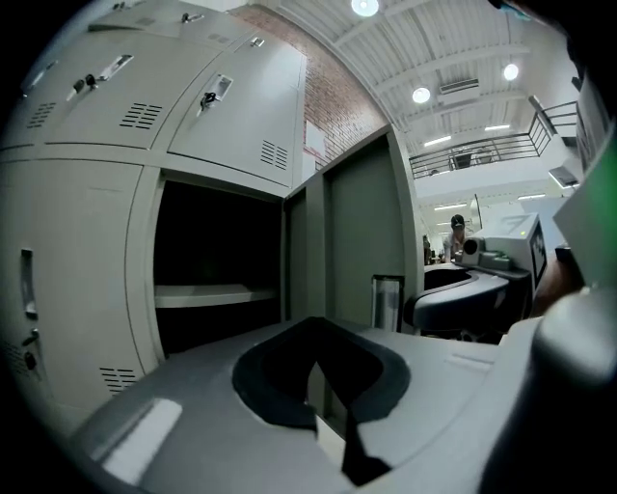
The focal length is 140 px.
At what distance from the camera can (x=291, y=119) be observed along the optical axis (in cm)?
34.5

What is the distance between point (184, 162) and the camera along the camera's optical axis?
18.1 cm

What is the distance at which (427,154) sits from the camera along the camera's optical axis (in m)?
3.199

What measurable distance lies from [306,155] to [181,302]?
1079 millimetres

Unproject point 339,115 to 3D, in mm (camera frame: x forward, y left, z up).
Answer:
(1367, -350, 1535)

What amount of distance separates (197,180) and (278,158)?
0.605 ft

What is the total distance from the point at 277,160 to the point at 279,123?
123 millimetres

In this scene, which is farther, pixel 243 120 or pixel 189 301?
pixel 243 120

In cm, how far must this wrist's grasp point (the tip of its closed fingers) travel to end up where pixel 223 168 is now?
28.4

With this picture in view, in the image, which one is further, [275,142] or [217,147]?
[275,142]

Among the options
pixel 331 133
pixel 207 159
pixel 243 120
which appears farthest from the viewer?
pixel 331 133

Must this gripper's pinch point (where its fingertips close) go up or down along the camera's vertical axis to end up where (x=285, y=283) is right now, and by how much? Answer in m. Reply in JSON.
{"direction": "down", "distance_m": 0.027}

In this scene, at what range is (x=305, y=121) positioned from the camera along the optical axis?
3.210 ft

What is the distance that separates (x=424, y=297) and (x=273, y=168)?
34.3 cm

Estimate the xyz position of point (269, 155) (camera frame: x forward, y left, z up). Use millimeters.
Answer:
(295, 93, 203)

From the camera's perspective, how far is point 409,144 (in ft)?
11.368

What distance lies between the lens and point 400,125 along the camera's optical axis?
10.721 ft

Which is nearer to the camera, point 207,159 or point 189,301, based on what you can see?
point 189,301

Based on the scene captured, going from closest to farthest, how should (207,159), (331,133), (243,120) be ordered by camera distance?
(207,159) < (243,120) < (331,133)

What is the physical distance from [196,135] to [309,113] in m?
1.291

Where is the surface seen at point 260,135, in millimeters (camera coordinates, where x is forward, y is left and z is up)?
(280, 114, 253)

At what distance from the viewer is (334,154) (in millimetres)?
1181

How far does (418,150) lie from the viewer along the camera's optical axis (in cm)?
343.3

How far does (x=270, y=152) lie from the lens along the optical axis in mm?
297

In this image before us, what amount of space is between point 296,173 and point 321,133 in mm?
1107

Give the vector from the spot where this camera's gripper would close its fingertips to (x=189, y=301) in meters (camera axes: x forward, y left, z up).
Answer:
(0.068, 0.193, -0.034)

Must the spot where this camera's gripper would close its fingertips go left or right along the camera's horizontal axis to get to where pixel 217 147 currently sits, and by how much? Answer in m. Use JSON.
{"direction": "left", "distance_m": 0.184}
